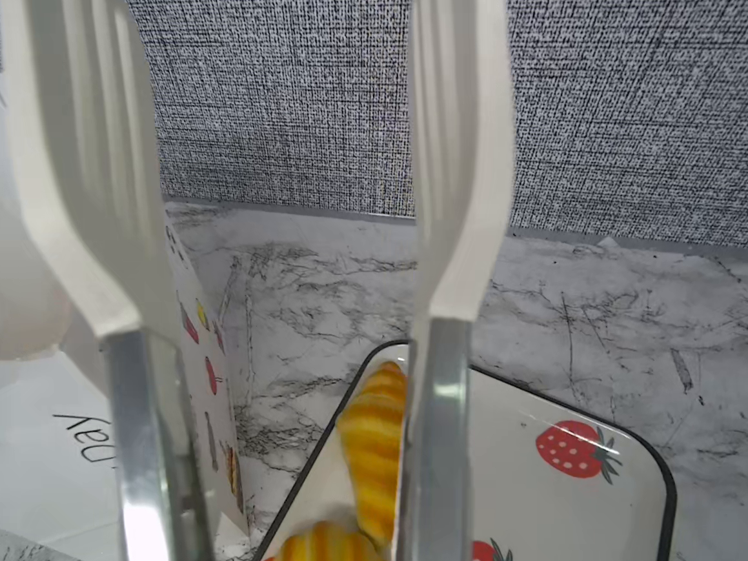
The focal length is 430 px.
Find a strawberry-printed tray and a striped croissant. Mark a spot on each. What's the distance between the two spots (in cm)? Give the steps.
Strawberry-printed tray: pixel (573, 505), depth ≈ 35.2 cm
Striped croissant: pixel (371, 421), depth ≈ 35.7 cm
Offset across the image ≈ 17.6 cm
Depth offset = 35.7 - 35.2 = 0.5 cm
Straight-line distance = √(offset across the image² + depth offset²) = √(17.6² + 0.5²) = 17.6 cm
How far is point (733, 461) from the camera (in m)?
0.359
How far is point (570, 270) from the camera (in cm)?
48.7
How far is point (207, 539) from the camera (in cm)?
6.6
